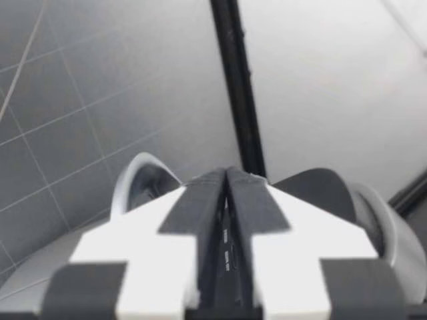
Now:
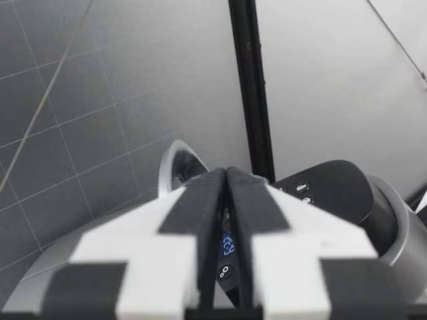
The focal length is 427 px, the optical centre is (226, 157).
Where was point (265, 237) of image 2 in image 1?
on the gripper
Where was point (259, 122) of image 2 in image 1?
[247, 116]
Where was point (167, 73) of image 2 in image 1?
[141, 70]
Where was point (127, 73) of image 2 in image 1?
[96, 73]
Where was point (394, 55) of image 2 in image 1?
[393, 35]
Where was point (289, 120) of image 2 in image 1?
[280, 111]
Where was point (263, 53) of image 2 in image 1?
[248, 42]
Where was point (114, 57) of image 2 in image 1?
[80, 56]
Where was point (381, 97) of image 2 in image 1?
[379, 80]
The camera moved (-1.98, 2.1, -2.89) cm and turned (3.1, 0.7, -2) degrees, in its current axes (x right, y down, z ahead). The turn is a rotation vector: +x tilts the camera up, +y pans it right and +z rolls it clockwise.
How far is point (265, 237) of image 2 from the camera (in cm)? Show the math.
In image 1: it moves with the camera, so can't triangulate
Depth by eye: about 6.7 cm
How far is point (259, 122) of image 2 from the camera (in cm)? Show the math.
In image 1: (247, 116)
Lens distortion: small
Corrected for the turn = (247, 116) rotated by (-3.1, -0.7, 2) degrees = (243, 140)
Disparity in y = 140 - 122 = 18 px
Pixels from centre = 140 - 157 = -17 px
Depth = (focal length * move down - pixels from centre * move ahead) / disparity = (427 * 2.1 - (-17) * (-2.89)) / 18 = (896.7 - 49.13) / 18 = 847.57 / 18 = 47.1 cm
